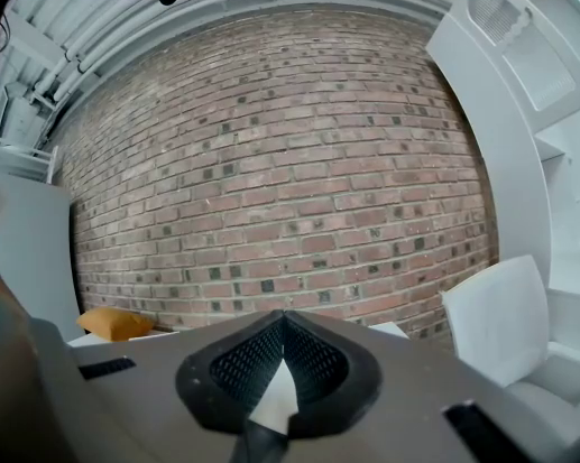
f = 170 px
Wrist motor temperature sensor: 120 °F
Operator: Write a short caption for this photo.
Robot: A gripper hovers over a table in front of a tall brick wall.
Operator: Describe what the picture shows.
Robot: A wide-angle view from a gripper shows a dark tabletop, a red brick wall, a white chair on the right, an orange cushion-like object on the left, and white pipes overhead.
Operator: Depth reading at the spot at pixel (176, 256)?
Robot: 0.552m
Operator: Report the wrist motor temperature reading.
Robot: The wrist motor temperature reads 120 °F.
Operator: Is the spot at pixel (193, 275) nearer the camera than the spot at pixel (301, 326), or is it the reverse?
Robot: the spot at pixel (301, 326)
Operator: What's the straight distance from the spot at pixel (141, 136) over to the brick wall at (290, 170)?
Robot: 0.745m
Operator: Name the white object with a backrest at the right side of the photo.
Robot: It is a white chair.
